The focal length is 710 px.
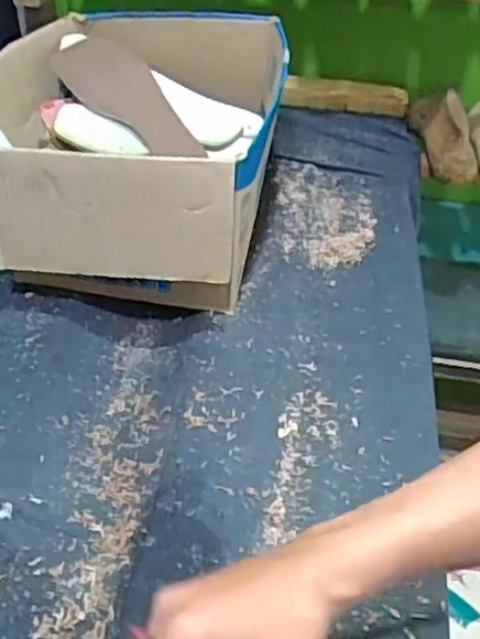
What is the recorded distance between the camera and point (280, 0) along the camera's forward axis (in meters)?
1.20

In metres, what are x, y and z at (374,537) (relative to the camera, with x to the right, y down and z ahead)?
(0.075, 0.121, 0.397)

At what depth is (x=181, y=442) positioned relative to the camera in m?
0.61

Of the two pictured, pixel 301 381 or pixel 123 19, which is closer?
pixel 301 381

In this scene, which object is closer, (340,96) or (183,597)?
(183,597)

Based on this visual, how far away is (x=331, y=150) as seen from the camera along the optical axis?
1000mm

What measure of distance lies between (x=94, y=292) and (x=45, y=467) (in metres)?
0.22

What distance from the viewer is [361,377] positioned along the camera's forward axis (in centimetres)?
68.4

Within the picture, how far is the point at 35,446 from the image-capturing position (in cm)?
60.7

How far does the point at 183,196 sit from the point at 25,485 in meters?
0.28

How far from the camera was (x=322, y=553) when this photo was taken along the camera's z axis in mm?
398

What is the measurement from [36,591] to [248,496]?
17.9 centimetres

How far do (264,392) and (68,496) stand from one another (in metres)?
0.20

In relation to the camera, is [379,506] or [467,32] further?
[467,32]

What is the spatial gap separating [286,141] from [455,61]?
0.56 metres

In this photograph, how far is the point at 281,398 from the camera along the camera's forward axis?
0.66 metres

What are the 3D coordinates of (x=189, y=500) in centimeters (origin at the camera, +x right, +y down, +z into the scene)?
(-4.0, 14.6, 56.4)

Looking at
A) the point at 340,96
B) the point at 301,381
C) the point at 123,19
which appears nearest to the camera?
the point at 301,381

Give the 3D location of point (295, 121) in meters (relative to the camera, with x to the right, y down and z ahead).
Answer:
(0.078, -0.279, 1.039)

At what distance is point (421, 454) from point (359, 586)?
25.2 cm

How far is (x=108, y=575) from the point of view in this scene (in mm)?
525

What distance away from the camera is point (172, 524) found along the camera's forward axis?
0.55m

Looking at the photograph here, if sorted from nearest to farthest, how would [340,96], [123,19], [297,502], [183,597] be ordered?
[183,597] → [297,502] → [123,19] → [340,96]
